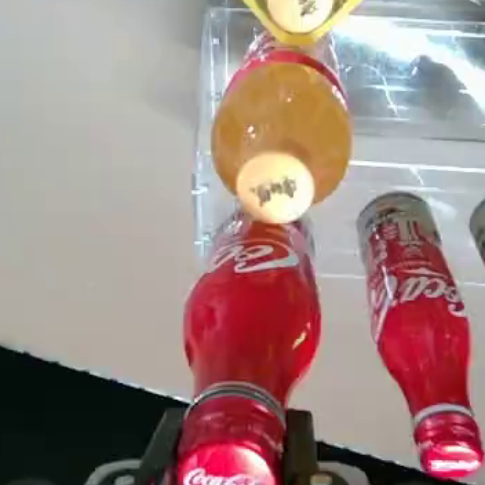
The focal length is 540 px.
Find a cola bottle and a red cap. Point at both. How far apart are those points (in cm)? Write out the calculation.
Cola bottle: at (252, 318), depth ≈ 15.6 cm
Red cap: at (233, 436), depth ≈ 12.1 cm
Gap across the image ≈ 2.3 cm
Depth gap = 15.6 - 12.1 = 3.5 cm
Straight-line distance = √(gap across the image² + depth gap²) = √(2.3² + 3.5²) = 4.2 cm
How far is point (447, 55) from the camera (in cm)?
45.0
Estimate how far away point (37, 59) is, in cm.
47.1
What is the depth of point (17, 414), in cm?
67.0
